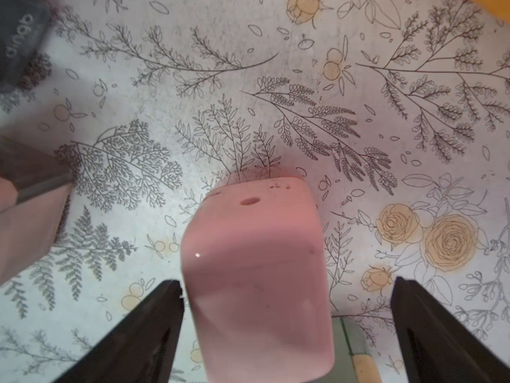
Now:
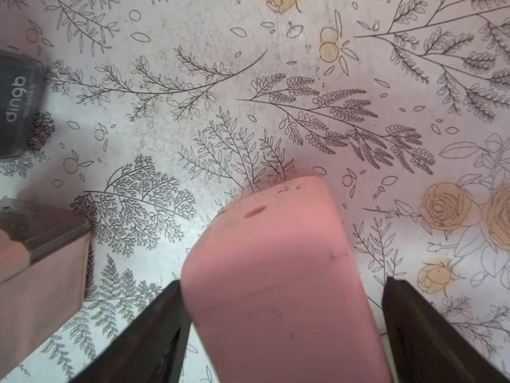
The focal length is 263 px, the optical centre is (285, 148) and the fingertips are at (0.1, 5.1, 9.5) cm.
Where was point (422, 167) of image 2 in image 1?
[386, 187]
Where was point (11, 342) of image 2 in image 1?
out of view
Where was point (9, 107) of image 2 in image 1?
[11, 42]
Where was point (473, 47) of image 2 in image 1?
[448, 99]
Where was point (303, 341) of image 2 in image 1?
[272, 315]
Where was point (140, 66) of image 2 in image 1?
[153, 35]
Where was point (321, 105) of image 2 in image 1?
[314, 115]
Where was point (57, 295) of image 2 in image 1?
[32, 236]
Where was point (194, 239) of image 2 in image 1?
[175, 209]
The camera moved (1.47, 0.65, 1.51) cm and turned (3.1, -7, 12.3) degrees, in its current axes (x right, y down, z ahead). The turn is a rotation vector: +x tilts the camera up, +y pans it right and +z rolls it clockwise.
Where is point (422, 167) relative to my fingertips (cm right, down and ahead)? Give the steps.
Match in image 1: (386, 187)
Lens distortion: small, but non-square pixels can throw off triangulation
Estimated depth ≈ 14.8 cm
Right of the camera = (x - centre x) × depth / focal length = (422 - 285) × 14.8 / 263 = 7.7 cm
Down from the camera = (y - centre y) × depth / focal length = (167 - 148) × 14.8 / 263 = 1.1 cm
Offset = (right, down, depth) - fingertips = (7.7, 1.1, 14.8) - (0.1, 5.1, 9.5) = (7.6, -4.0, 5.3) cm
Is that point where the fingertips would close? no
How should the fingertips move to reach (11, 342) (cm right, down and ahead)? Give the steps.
Match in image 1: out of view, so can't triangulate
Estimated depth ≈ 11.9 cm
Right of the camera ≈ -12.4 cm
Down from the camera ≈ 8.2 cm
Offset = (right, down, depth) - fingertips = (-12.4, 8.2, 11.9) - (0.1, 5.1, 9.5) = (-12.5, 3.1, 2.4) cm
Is that point where the fingertips would close? no
